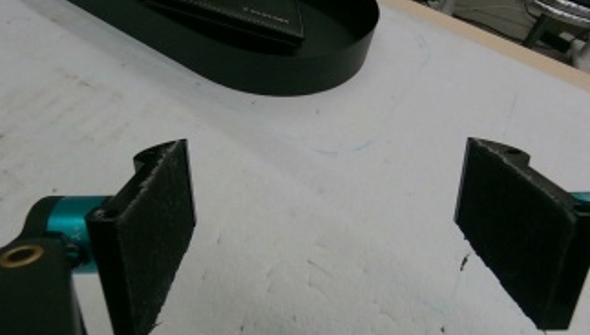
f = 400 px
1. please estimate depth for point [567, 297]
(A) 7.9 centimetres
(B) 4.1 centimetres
A
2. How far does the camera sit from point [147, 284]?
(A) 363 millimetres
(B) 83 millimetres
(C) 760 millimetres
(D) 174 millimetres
B
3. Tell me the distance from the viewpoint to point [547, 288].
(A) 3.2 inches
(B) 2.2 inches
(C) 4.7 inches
A
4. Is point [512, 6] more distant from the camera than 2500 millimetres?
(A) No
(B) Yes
A
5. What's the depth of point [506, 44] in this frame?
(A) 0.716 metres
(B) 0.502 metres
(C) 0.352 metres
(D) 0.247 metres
C
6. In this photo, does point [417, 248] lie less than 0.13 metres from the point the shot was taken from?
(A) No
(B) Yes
A
